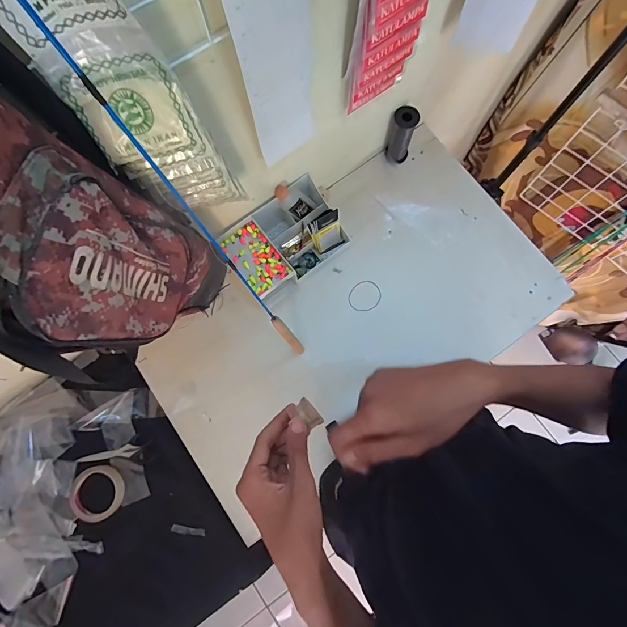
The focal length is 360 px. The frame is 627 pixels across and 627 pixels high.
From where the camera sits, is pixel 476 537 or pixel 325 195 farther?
pixel 325 195

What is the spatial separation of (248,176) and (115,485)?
0.609 metres

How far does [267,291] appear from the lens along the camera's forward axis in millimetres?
657

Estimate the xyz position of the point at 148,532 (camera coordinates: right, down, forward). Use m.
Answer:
(-0.300, 0.399, 0.647)

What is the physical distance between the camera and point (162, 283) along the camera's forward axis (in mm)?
426

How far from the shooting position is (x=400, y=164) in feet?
2.586

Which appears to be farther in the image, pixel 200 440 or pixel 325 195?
pixel 325 195

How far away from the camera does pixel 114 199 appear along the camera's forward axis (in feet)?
1.105

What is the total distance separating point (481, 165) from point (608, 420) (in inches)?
41.46

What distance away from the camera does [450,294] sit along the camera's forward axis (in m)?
0.748

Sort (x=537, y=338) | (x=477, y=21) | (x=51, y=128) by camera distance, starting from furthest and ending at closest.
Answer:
(x=537, y=338) > (x=477, y=21) > (x=51, y=128)

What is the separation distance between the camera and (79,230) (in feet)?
0.954

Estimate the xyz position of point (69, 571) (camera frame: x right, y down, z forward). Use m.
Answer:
(-0.430, 0.454, 0.627)

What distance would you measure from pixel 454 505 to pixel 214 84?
0.513 m

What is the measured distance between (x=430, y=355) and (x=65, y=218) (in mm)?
658

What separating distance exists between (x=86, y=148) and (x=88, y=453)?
0.587m

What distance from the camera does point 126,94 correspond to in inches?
12.44

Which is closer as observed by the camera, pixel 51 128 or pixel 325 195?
pixel 51 128

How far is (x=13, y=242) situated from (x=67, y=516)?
2.034 ft

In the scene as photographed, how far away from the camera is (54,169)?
0.266 meters

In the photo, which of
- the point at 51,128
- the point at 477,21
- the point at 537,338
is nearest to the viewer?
the point at 51,128

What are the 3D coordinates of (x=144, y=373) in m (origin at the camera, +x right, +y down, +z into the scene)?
(-0.341, 0.121, 0.719)

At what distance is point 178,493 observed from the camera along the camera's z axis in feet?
2.195
